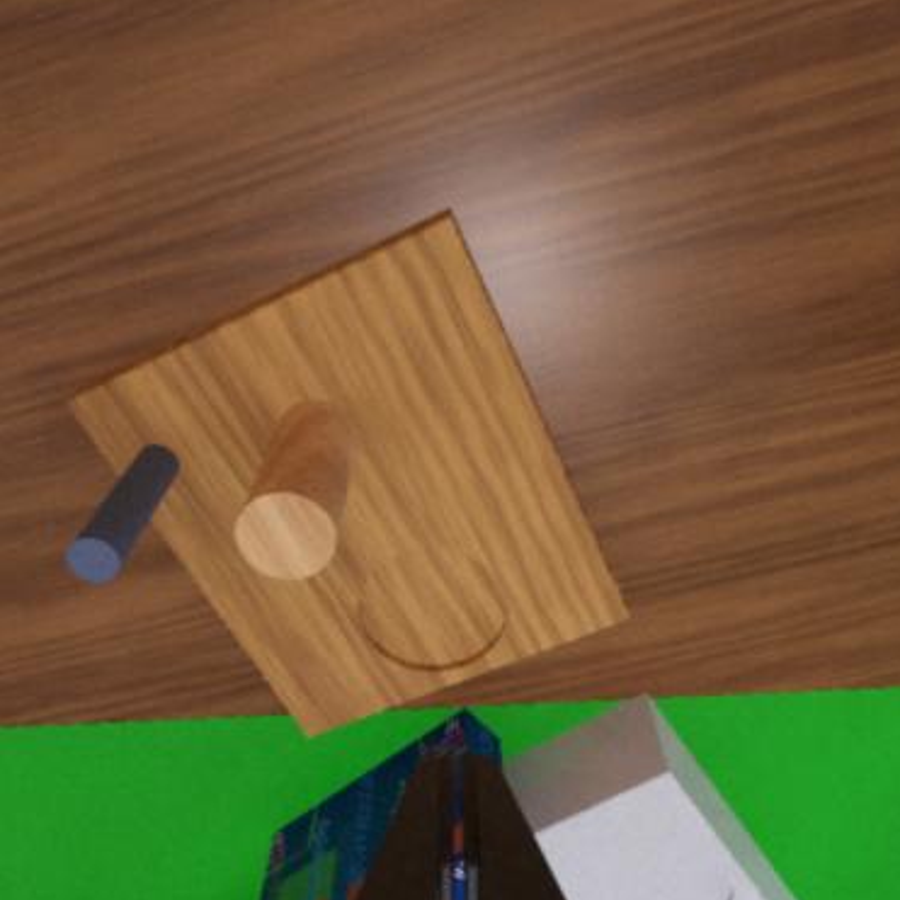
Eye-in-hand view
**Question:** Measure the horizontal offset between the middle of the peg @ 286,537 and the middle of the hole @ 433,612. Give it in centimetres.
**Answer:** 6.1

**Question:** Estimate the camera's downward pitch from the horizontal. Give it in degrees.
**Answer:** 66

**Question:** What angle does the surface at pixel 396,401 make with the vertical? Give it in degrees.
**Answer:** 90

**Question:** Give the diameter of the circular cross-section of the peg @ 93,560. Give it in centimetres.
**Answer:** 1.1

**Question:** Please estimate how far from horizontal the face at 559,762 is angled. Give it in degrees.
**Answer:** 90

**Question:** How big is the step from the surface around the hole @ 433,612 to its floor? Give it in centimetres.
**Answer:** 0.3

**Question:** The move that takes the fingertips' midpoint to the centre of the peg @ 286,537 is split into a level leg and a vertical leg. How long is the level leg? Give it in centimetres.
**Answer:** 3.4

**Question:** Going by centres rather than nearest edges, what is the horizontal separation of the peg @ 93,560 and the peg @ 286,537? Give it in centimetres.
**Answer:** 4.2

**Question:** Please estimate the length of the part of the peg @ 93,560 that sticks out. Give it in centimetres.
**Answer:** 4.7

